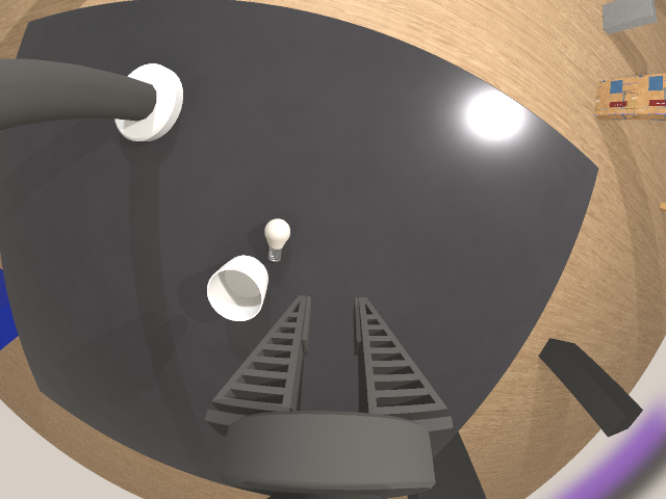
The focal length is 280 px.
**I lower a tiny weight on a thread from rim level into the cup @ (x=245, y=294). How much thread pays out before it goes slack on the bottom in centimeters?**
5

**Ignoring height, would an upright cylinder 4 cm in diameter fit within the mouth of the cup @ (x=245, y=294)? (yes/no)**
Yes

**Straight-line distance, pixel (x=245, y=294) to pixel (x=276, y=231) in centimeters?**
10

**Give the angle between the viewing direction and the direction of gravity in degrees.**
18

